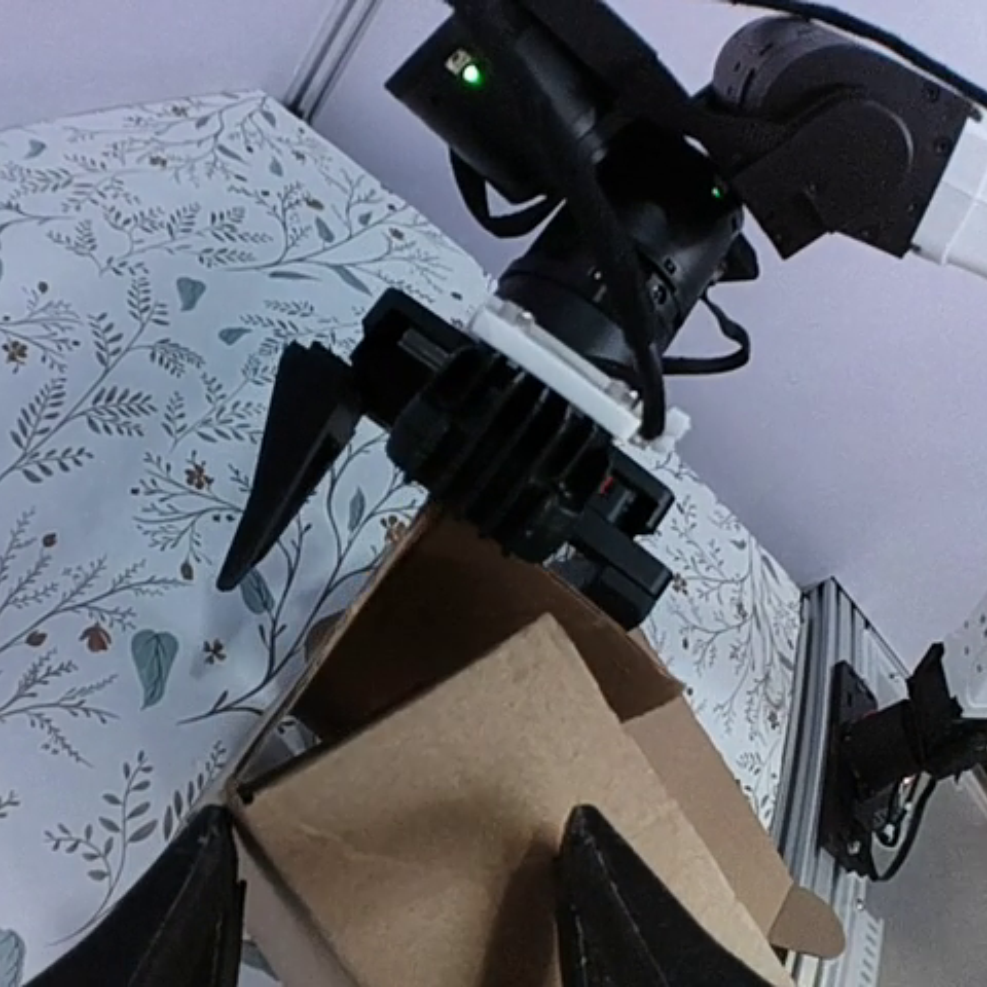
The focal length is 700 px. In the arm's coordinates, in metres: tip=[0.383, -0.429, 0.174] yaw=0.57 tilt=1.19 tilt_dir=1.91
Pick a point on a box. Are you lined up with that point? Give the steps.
Box: at (478, 704)
Where the gripper would land, going straight down: (399, 845)
Gap right in the picture ≈ 0.008 m
Gap up in the picture ≈ 0.021 m
Picture right, in the arm's axes = (cos(yaw), sin(yaw)) = (cos(0.57), sin(0.57)) = (0.842, 0.540)
Picture up, in the arm's axes = (-sin(yaw), cos(yaw)) = (-0.540, 0.842)
Move = gap right × picture right + gap up × picture up = 0.008 × (0.842, 0.540) + 0.021 × (-0.540, 0.842) = (-0.005, 0.022) m
New position = tip + move = (0.383, -0.429) + (-0.005, 0.022) = (0.378, -0.407) m
Length of the move = √((-0.005)² + 0.022²) = 0.023 m
Lined up (within 0.02 m)? 0.023 ≥ 0.02, so no
